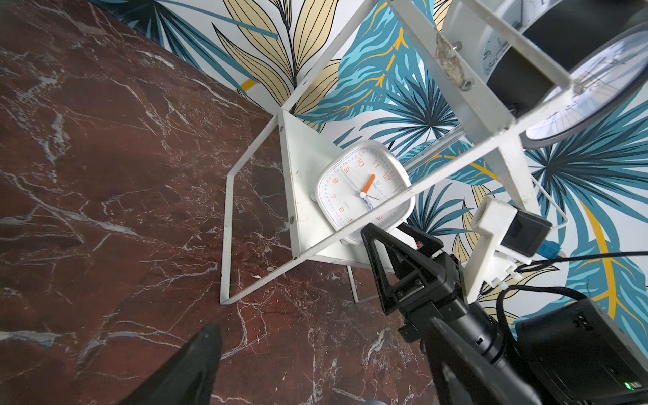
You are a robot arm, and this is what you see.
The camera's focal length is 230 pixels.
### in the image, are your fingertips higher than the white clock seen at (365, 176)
no

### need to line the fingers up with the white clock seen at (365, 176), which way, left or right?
right

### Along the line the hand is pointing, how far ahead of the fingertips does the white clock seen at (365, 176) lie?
~172 mm

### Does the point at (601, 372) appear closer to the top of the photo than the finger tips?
no

